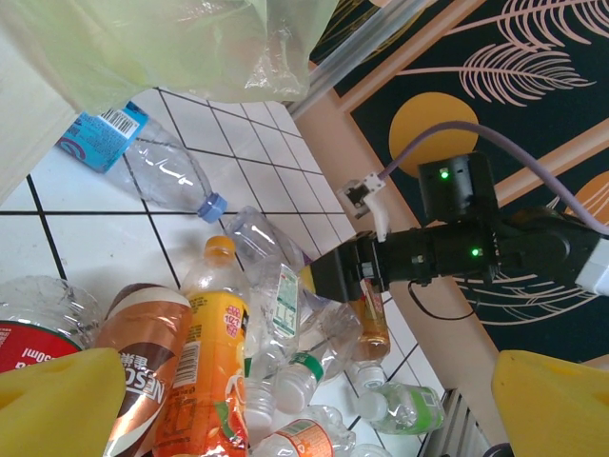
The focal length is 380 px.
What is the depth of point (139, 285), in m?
0.264
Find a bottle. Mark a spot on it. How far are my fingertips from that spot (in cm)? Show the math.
Where the fingertips would meet: at (308, 367), depth ~ 9.4 cm
Bottle: at (157, 170), depth ~ 35.2 cm
Ahead = object depth - fingertip depth = 35.2 - 9.4 = 25.8 cm
Right of the fingertips ~ -13.7 cm
Down from the fingertips ~ -9.0 cm
Distance = sqrt(ahead**2 + right**2 + down**2) = sqrt(25.8**2 + (-13.7)**2 + (-9.0)**2) = 30.6 cm
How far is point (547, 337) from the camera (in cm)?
69.0
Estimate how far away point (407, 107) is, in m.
0.795
